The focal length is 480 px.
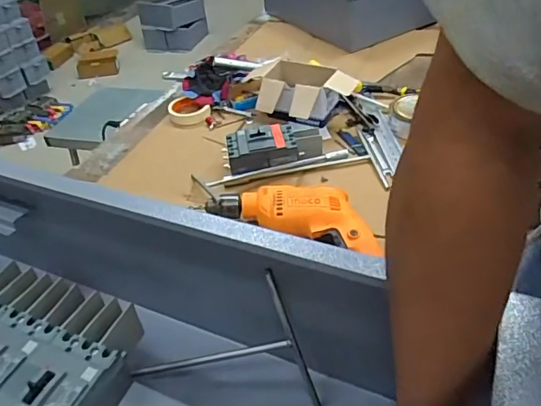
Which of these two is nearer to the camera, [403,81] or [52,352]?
[52,352]

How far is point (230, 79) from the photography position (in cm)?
109.1

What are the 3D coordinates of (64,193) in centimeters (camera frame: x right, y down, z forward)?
(-22.6, -1.3, 52.9)

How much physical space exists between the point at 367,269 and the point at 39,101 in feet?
8.447

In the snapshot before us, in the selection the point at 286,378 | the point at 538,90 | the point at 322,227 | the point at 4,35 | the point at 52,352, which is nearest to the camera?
the point at 538,90

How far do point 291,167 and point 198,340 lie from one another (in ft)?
1.210

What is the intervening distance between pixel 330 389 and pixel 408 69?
85.4cm

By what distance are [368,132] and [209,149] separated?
1.066 ft

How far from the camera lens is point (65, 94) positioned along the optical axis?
2656mm

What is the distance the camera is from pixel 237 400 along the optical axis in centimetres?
59.2

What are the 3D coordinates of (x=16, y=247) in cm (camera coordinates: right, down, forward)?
(-39.0, 6.5, 75.0)

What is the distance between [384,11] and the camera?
1309 mm

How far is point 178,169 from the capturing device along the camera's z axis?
36.97 inches

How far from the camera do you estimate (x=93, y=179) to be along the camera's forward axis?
97.8cm

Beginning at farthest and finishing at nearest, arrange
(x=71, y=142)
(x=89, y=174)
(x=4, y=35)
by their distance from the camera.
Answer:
(x=4, y=35), (x=71, y=142), (x=89, y=174)

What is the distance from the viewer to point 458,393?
0.353 metres

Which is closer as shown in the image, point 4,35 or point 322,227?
point 322,227

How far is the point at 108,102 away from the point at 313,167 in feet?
3.509

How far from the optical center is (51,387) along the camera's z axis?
1.447 feet

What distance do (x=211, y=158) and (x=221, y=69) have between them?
29.6cm

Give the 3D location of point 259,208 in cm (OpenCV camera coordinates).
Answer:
(-1.7, 0.5, 76.7)

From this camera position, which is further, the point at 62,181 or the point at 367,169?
the point at 367,169

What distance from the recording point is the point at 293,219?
2.436 ft
